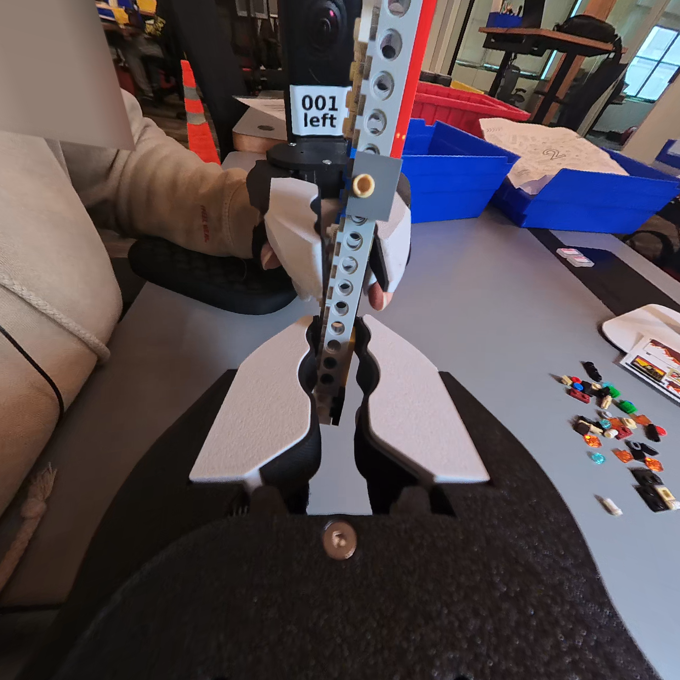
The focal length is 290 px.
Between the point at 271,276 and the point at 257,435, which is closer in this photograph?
the point at 257,435

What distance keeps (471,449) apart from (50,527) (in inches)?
8.48

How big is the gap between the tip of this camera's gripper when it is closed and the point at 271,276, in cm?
17.7

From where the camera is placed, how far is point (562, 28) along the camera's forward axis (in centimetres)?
220.9

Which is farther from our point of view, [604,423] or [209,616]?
[604,423]

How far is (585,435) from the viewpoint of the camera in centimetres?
23.6

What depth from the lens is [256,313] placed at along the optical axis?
10.86 inches

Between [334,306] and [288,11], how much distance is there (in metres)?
0.161

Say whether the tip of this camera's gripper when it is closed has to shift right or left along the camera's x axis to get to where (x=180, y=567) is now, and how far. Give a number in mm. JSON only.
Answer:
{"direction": "left", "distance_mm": 26}

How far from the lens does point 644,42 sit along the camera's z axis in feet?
12.105

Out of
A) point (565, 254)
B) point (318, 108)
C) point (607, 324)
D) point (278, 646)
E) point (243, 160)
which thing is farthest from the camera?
point (243, 160)

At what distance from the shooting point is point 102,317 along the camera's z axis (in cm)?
21.5

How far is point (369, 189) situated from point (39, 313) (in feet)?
0.649

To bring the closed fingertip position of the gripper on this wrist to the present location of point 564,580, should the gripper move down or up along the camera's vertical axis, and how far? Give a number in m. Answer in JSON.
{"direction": "down", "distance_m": 0.049}

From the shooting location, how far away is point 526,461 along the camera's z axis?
0.067 m

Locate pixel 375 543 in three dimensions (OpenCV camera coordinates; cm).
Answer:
(0.6, 3.5, 4.9)

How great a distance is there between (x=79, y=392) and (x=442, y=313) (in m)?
0.329

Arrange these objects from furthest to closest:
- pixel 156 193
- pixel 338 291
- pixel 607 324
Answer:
pixel 607 324
pixel 156 193
pixel 338 291

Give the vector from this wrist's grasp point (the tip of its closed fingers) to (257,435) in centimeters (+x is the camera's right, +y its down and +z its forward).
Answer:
(-2.1, 3.3, -7.2)

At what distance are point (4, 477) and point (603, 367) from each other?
46.8 cm

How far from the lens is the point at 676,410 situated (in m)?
0.271

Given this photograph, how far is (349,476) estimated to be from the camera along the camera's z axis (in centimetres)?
19.0

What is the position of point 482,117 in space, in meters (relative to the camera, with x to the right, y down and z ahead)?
(0.320, -0.501, 0.641)

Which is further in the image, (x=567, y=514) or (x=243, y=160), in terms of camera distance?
(x=243, y=160)

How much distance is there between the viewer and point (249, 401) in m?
0.083

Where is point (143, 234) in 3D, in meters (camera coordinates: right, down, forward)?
(-0.220, -0.118, 0.320)

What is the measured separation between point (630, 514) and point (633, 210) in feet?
1.929
